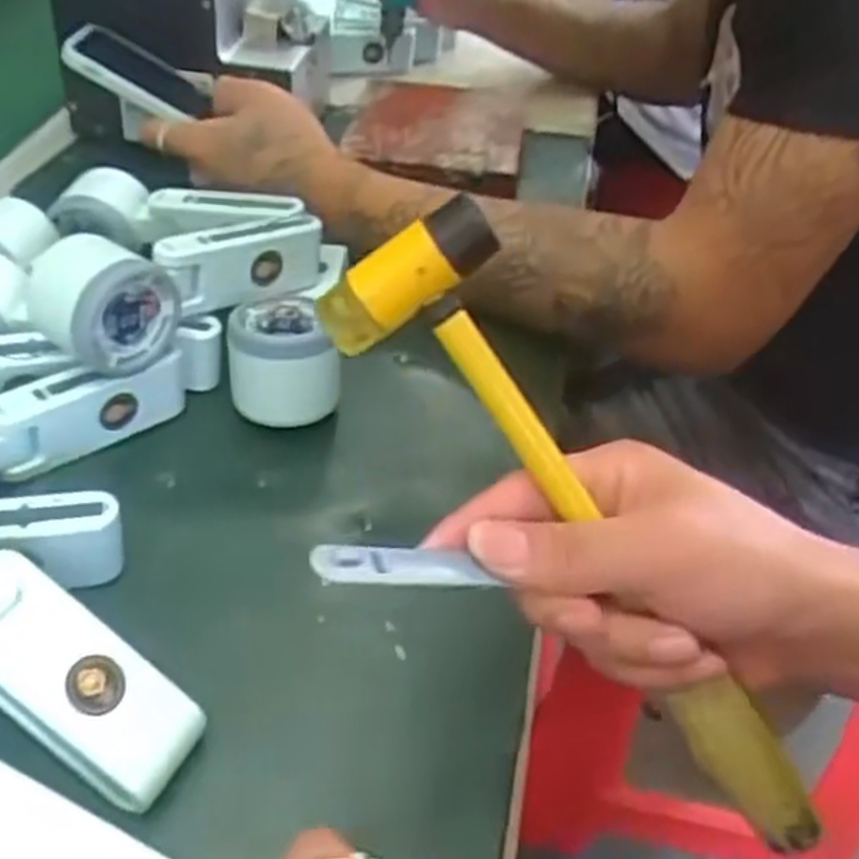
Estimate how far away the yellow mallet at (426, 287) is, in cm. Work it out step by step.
Endpoints: (425, 214), (784, 852)
Actual span ≈ 25.3 cm
Span in pixels = √((784 - 425)² + (852 - 214)²) = 732 px
Focal length ≈ 940 px
Depth = focal length × actual span / span in pixels = 940 × 25.3 / 732 = 32.5 cm
